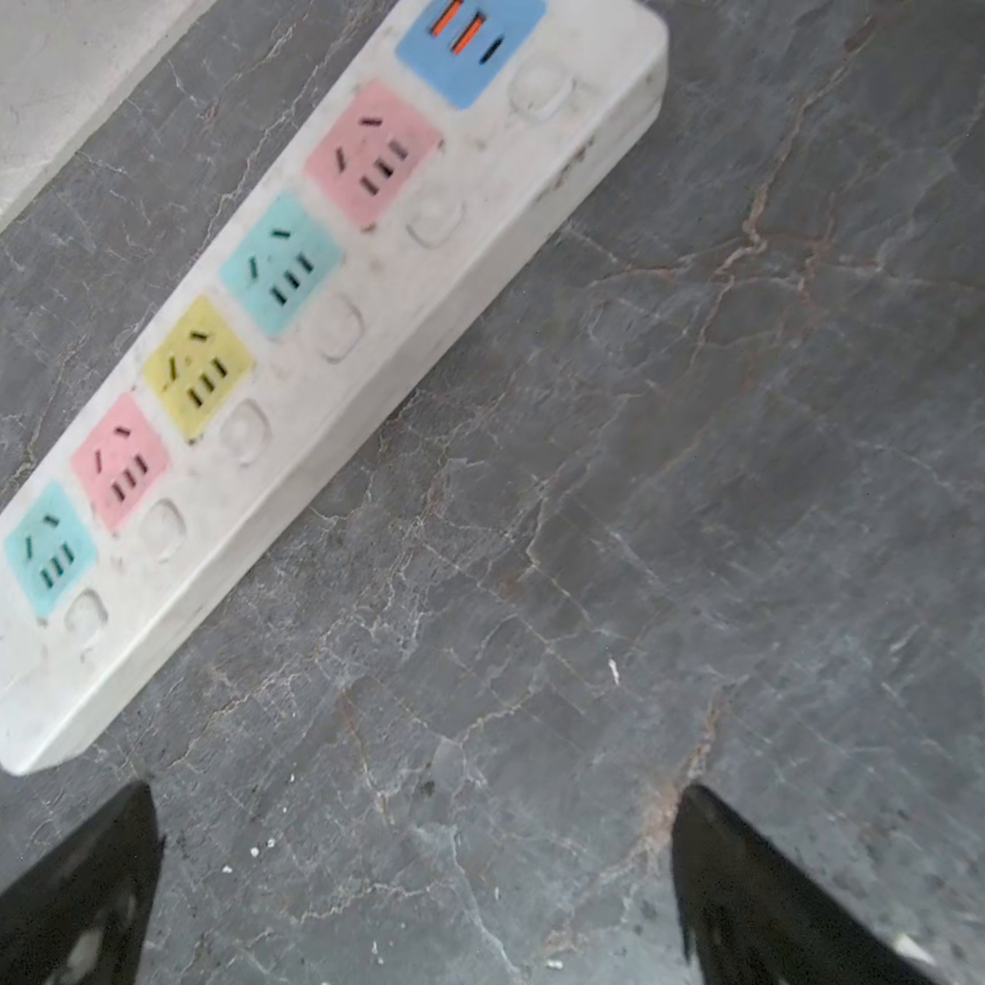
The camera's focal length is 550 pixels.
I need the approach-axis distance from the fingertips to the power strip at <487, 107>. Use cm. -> Roughly 11.7 centimeters.
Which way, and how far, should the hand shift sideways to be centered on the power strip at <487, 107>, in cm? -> 1.6 centimeters right or so.
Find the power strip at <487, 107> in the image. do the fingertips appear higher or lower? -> In the image, the fingertips appear lower than the power strip at <487, 107>.
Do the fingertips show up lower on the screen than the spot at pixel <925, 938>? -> No.
